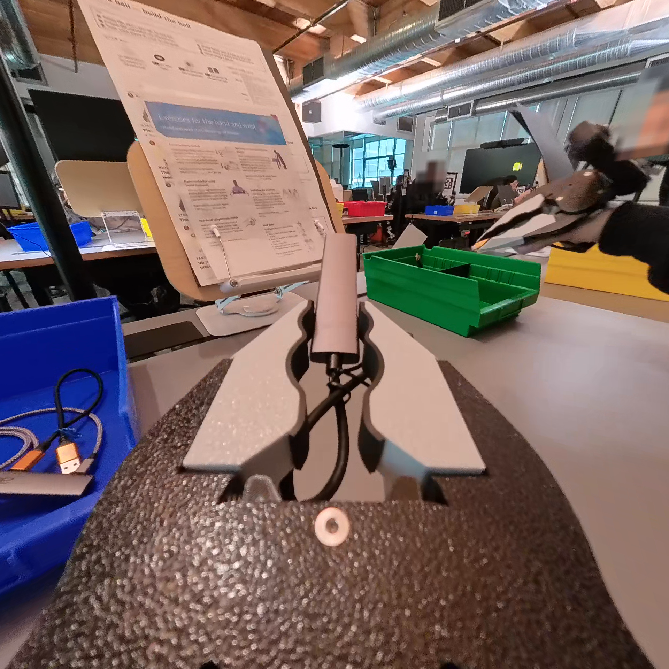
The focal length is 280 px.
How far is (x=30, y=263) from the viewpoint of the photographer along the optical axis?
1161mm

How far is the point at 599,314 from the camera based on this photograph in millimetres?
567

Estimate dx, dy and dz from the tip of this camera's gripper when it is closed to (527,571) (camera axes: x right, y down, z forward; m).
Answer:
(0.031, 0.052, -0.108)

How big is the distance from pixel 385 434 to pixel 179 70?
2.008 feet

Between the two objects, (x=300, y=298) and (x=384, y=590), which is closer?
(x=384, y=590)

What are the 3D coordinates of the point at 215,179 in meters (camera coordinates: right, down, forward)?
(-0.183, -0.237, 0.431)

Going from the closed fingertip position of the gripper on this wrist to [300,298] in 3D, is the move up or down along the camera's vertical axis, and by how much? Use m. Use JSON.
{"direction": "up", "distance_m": 0.071}

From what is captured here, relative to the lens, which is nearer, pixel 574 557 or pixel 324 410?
pixel 574 557

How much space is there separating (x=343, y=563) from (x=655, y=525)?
12.10 inches

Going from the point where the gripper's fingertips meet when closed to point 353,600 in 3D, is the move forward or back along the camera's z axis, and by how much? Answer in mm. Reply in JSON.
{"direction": "back", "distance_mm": 111}

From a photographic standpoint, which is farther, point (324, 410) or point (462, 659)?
point (324, 410)

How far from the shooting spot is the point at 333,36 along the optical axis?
4.67m

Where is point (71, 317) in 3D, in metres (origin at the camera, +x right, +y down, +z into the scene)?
(-0.331, -0.021, 0.353)

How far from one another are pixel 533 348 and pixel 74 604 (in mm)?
540

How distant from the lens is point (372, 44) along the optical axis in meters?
3.84

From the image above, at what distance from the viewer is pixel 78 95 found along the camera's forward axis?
106.1cm

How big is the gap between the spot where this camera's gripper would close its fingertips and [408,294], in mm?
432

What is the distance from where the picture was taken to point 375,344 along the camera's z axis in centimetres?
10.3

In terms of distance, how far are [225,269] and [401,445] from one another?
40.7 cm

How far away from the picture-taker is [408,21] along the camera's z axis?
11.254 ft

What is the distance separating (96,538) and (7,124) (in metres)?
0.83

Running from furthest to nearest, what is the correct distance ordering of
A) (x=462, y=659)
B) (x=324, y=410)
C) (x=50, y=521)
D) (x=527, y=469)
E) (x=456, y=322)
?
(x=456, y=322) → (x=50, y=521) → (x=324, y=410) → (x=527, y=469) → (x=462, y=659)

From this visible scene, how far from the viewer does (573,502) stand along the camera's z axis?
0.735 ft

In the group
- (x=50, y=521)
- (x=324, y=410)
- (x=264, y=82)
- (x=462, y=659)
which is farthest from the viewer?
(x=264, y=82)

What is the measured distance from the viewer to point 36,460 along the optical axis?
0.780 ft

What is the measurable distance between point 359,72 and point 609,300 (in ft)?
17.62

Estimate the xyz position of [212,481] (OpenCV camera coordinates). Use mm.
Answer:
(-26, 32, 61)
